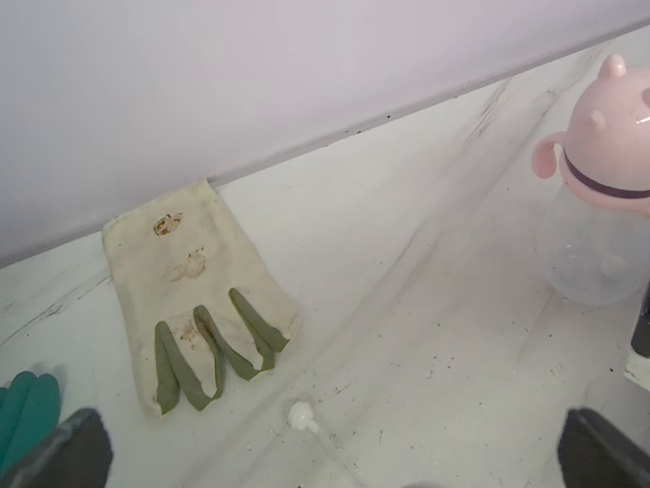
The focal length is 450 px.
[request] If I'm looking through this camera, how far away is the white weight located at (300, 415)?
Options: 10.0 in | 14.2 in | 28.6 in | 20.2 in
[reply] 14.2 in
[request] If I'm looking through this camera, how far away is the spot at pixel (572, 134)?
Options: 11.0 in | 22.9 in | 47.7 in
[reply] 11.0 in
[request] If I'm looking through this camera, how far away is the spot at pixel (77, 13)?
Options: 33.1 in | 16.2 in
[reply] 16.2 in
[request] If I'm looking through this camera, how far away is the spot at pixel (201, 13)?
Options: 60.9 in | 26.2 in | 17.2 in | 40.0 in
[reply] 17.2 in
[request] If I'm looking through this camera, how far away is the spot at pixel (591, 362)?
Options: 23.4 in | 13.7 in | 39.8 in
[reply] 13.7 in
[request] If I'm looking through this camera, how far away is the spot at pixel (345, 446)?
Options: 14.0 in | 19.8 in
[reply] 14.0 in
